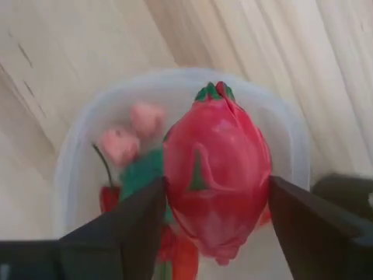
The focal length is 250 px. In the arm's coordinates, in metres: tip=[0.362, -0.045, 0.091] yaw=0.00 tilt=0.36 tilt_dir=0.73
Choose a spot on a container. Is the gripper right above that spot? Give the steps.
Container: pixel (82, 156)
Going straight down, the gripper lands at: (221, 184)
Gap right in the image ≈ -0.070 m
Gap up in the image ≈ -0.002 m
Image right, in the arm's axes = (cos(yaw), sin(yaw)) = (cos(0.00), sin(0.00)) = (1.000, 0.000)
Image up, in the arm's axes = (-sin(yaw), cos(yaw)) = (0.000, 1.000)
Move = gap right × image right + gap up × image up = -0.070 × (1.000, 0.000) + (-0.002) × (0.000, 1.000) = (-0.070, -0.002) m
Goal = tip + move = (0.362, -0.045) + (-0.070, -0.002) = (0.292, -0.047) m
Distance to move = √((-0.070)² + (-0.002)²) = 0.070 m
Lined up (within 0.02 m)? 0.070 ≥ 0.02, so no
